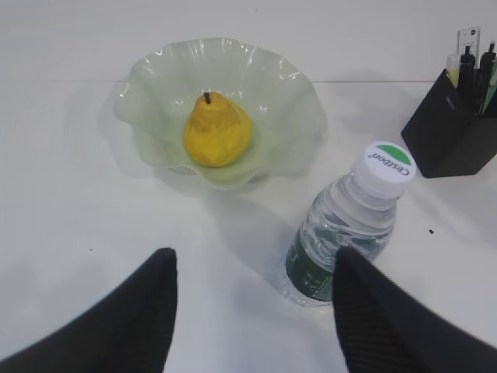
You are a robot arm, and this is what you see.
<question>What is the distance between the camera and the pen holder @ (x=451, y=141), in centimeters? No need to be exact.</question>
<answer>41 cm</answer>
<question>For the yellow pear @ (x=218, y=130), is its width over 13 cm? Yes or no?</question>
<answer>No</answer>
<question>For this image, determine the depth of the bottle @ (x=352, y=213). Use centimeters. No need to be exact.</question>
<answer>24 cm</answer>
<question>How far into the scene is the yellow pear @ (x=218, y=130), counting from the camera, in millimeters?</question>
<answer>369 mm</answer>
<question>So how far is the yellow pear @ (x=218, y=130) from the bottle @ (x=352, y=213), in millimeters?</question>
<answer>173 mm</answer>
